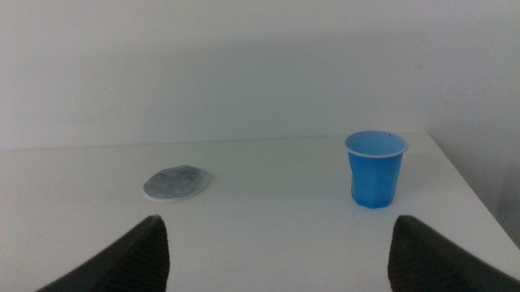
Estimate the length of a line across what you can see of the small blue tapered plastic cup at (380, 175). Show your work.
True span ≈ 9.3 cm
Edges: (374, 130), (384, 206)
Span in the image = √((384 − 374)² + (206 − 130)²) = 77 px
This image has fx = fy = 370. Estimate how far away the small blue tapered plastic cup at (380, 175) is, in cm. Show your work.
Depth = focal length × true span / span in the image = 370 × 9.3 / 77 = 44.7 cm
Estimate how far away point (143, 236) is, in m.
0.100
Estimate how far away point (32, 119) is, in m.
0.683
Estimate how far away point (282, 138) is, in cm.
66.5
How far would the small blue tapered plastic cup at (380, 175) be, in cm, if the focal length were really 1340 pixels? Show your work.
Depth = focal length × true span / span in the image = 1340 × 9.3 / 77 = 161.8 cm
